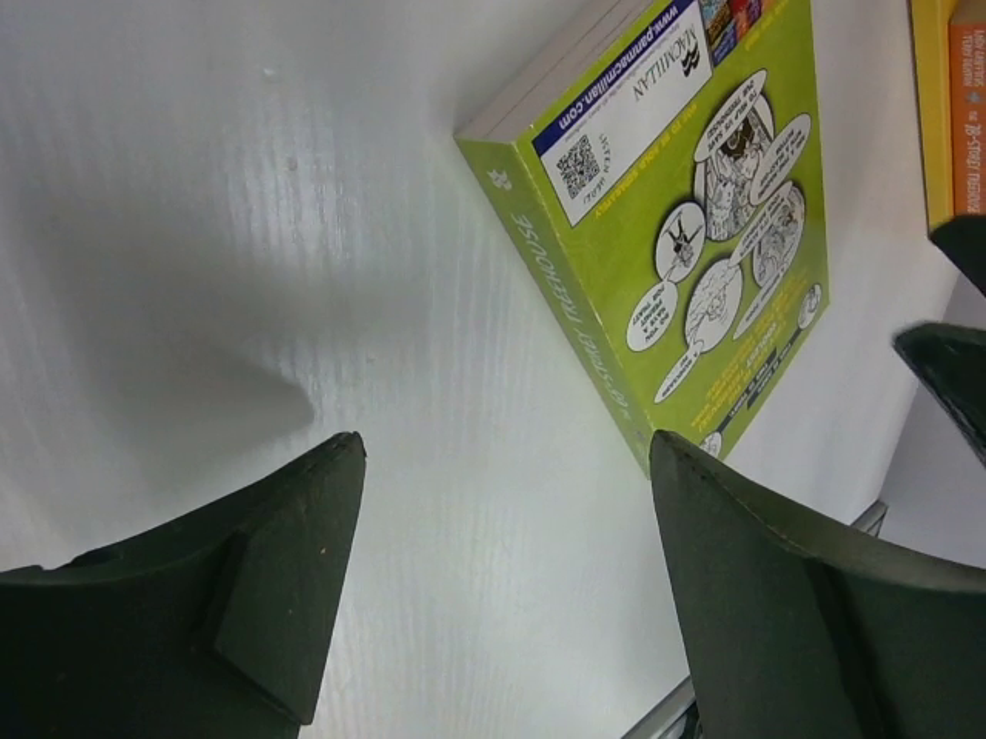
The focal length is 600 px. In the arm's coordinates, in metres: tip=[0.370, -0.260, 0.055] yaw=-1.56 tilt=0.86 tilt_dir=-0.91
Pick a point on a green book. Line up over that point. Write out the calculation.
Green book: pixel (644, 162)
Going straight down, the gripper lands at: (415, 398)
Gap right in the image ≈ 0.063 m
Gap up in the image ≈ 0.064 m
Image right, in the arm's axes = (cos(yaw), sin(yaw)) = (cos(-1.56), sin(-1.56)) = (0.011, -1.000)
Image up, in the arm's axes = (-sin(yaw), cos(yaw)) = (1.000, 0.011)
Move = gap right × image right + gap up × image up = 0.063 × (0.011, -1.000) + 0.064 × (1.000, 0.011) = (0.065, -0.062) m
Target = tip + move = (0.370, -0.260) + (0.065, -0.062) = (0.435, -0.322) m
Distance to move = √(0.065² + (-0.062)²) = 0.090 m
Lined up before moving (within 0.02 m)? 0.090 ≥ 0.02, so no
